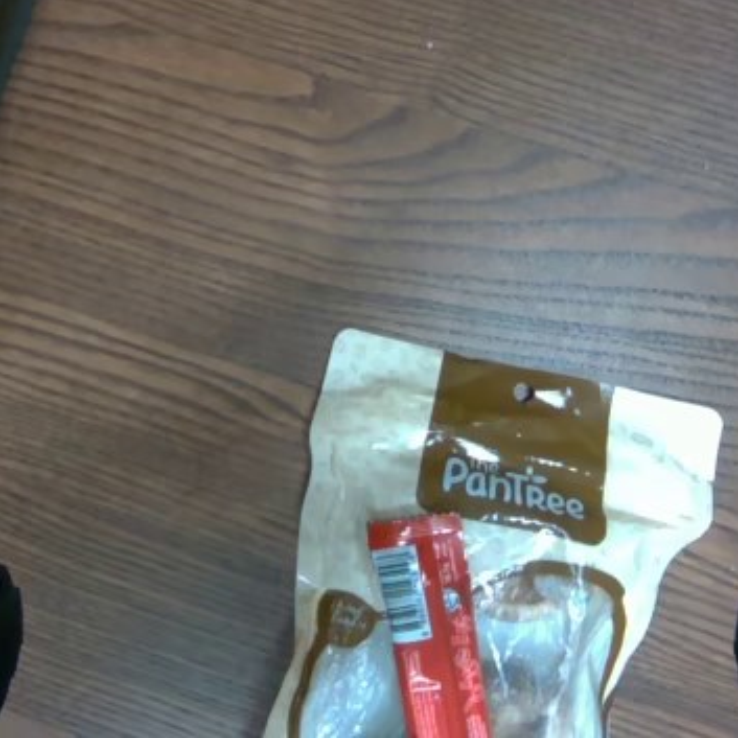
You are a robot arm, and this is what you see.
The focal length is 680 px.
To bring the tool in line with the snack pouch, nudge it right.
In the gripper's forward direction, the gap from the tips to the snack pouch measures 14.4 centimetres.
